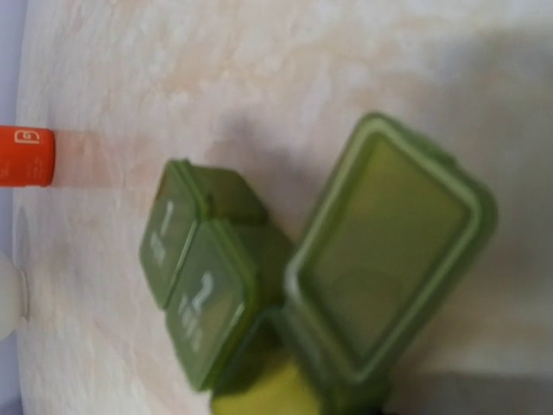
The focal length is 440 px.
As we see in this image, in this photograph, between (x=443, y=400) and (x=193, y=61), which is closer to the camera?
(x=443, y=400)

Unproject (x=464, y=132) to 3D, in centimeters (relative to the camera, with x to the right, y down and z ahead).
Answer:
(3.8, -1.5, 8.2)

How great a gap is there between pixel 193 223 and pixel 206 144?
0.052 metres

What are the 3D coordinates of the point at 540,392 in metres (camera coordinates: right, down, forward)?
(0.048, 0.033, 0.069)

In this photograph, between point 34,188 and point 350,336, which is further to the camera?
point 34,188

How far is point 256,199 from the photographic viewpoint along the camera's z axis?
0.127 m

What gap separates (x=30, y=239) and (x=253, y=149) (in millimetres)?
410

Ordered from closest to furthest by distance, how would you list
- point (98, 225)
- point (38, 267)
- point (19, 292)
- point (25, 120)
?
point (98, 225), point (38, 267), point (19, 292), point (25, 120)

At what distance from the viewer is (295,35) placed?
0.390ft

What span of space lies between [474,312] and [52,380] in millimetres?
419

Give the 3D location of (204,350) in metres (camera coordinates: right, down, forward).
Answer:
(-0.016, 0.034, 0.102)

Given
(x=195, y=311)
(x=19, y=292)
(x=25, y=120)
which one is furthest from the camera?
(x=25, y=120)

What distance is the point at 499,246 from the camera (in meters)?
0.076

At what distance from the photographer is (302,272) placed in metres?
0.081

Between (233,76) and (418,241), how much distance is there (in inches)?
3.93

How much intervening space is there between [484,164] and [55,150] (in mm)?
351

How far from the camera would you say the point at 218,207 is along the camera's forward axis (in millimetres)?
112

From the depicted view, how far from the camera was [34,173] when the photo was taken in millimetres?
341

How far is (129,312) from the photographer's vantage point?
0.214 meters

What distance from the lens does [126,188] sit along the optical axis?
215 mm

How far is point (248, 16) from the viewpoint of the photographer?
13.7cm

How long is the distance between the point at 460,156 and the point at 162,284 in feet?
0.284

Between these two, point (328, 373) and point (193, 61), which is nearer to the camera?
point (328, 373)
